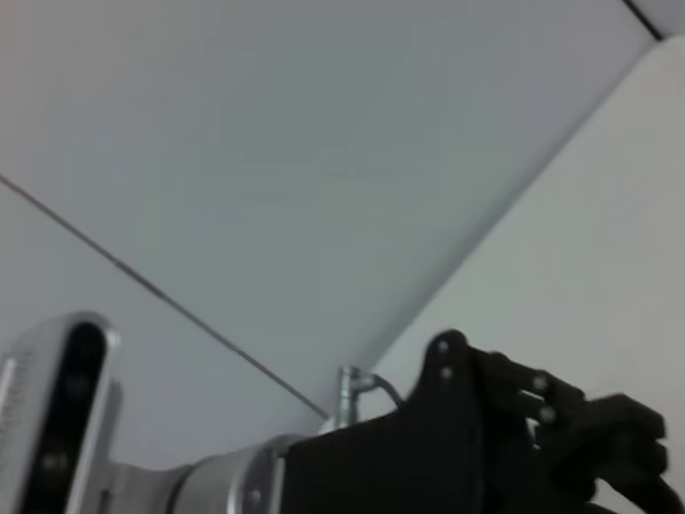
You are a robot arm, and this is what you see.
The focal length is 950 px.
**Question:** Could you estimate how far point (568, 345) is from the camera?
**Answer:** 59.6 cm

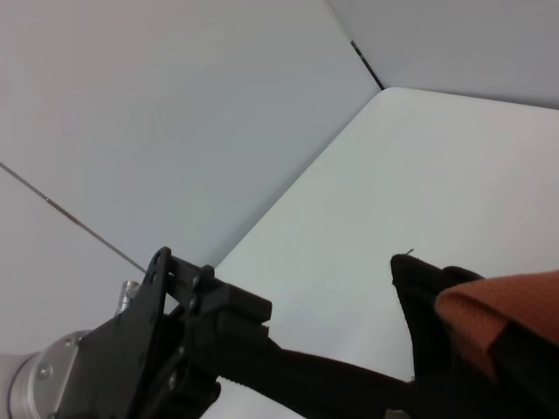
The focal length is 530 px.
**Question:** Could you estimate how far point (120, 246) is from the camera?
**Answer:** 65.8 cm

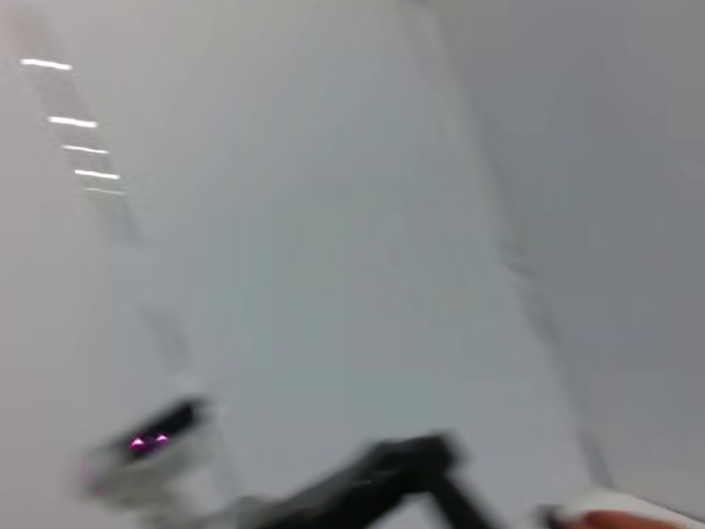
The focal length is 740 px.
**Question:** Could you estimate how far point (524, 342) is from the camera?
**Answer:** 89.5 cm

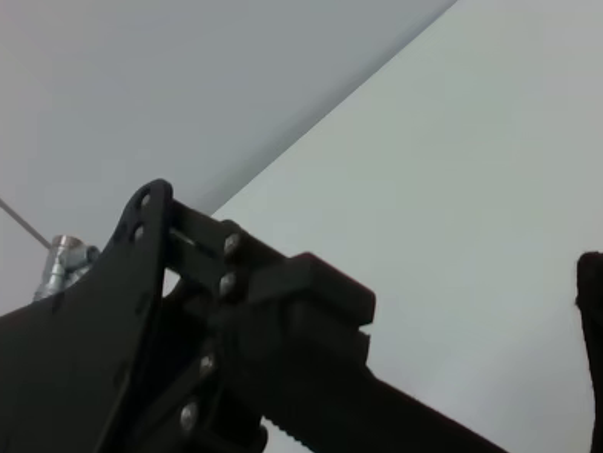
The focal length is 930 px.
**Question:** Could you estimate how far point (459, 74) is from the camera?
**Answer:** 64.9 cm

